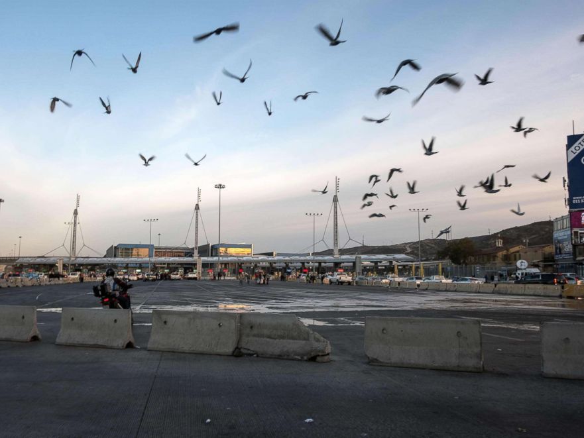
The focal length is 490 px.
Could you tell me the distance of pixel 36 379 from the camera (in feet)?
25.8

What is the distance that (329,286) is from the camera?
6239 centimetres

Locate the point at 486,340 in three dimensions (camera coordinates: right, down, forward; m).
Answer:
(4.70, 2.94, 11.84)

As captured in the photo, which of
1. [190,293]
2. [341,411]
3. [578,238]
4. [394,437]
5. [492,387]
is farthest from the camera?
[578,238]

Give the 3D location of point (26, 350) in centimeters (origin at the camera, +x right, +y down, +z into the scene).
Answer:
(-572, 283, 1067)

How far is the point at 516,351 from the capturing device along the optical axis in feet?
33.8

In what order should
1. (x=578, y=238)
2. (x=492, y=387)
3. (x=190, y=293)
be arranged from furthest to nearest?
(x=578, y=238) → (x=190, y=293) → (x=492, y=387)

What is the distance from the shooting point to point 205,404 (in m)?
6.34

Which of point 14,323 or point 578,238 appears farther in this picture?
point 578,238

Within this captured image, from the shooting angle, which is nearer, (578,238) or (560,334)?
(560,334)

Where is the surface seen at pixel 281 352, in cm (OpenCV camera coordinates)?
(-21, 260, 959)

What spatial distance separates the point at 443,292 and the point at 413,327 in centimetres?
3902

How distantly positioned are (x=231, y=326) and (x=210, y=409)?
3.90 m

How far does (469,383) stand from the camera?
299 inches

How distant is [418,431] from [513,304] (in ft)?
77.8

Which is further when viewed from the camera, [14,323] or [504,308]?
[504,308]

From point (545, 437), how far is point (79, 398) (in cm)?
572

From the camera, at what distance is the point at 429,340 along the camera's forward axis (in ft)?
28.8

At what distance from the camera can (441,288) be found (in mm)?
49316

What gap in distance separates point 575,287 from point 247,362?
108ft

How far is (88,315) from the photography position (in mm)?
11321

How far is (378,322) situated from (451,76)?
6.05 metres

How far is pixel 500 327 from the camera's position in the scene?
14.6 meters
